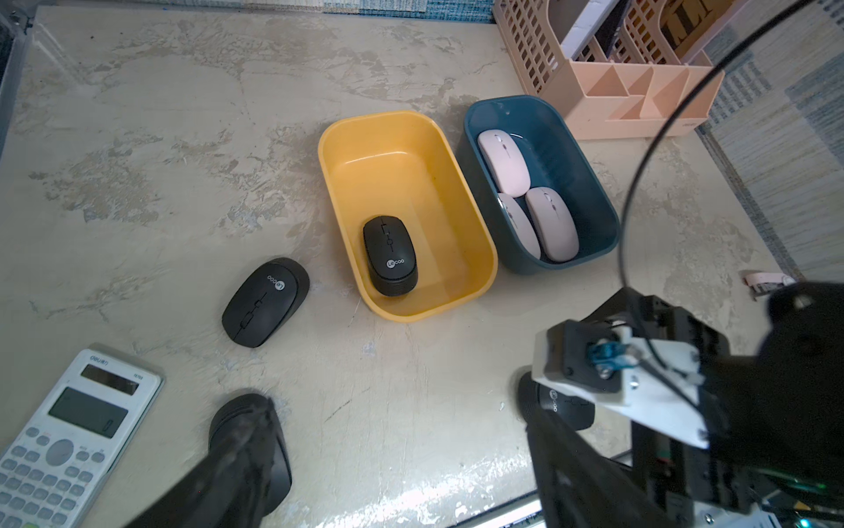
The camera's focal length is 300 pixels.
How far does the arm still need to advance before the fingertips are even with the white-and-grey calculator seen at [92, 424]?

10.5cm

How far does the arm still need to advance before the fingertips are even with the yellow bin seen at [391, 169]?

36.4cm

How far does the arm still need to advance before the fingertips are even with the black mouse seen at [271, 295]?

19.5cm

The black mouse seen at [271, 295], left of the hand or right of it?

Left

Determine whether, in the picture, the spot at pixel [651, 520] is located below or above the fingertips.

Below

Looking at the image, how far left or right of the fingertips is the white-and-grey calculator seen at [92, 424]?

Left 27.6cm

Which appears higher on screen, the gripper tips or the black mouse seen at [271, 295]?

The black mouse seen at [271, 295]

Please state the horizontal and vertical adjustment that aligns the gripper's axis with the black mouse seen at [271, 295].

Left 14.4cm, then down 8.5cm

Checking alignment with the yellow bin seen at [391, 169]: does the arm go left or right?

Left

